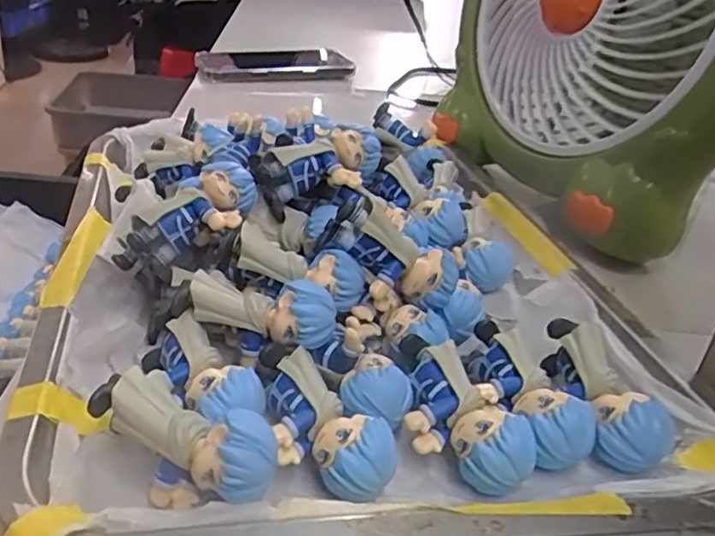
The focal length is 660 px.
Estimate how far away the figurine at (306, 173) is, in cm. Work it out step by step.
Opposite edges: (259, 190), (376, 138)
Real size ~ 6.1 cm
Size in pixels = sqrt((376 - 259)**2 + (190 - 138)**2) = 128 px
Depth = focal length * real size / size in pixels = 660 * 6.1 / 128 = 31.5 cm
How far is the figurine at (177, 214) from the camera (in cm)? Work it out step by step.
Opposite edges: (116, 265), (251, 175)
Real size ~ 7.1 cm
Size in pixels = sqrt((251 - 116)**2 + (265 - 175)**2) = 162 px
Depth = focal length * real size / size in pixels = 660 * 7.1 / 162 = 28.9 cm
